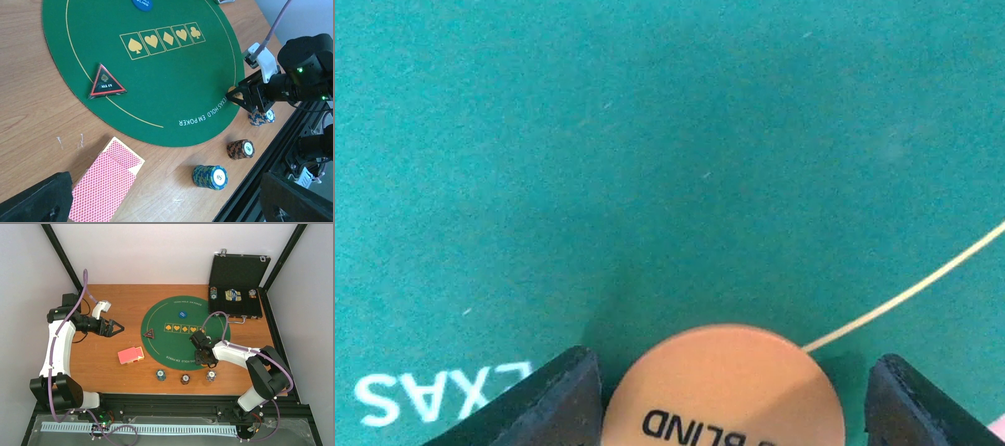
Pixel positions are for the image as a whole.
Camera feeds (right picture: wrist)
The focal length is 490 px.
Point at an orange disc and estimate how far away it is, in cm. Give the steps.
Pixel: (723, 421)
Edges: (606, 414), (842, 414)
Span in pixels = 842 − 606 = 236 px
Physical span ≈ 4.6 cm
Depth = focal length × physical span ÷ span in pixels = 490 × 4.6 ÷ 236 = 9.6 cm
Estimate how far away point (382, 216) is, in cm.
8.9
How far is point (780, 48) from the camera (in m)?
0.090
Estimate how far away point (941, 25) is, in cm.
9.2
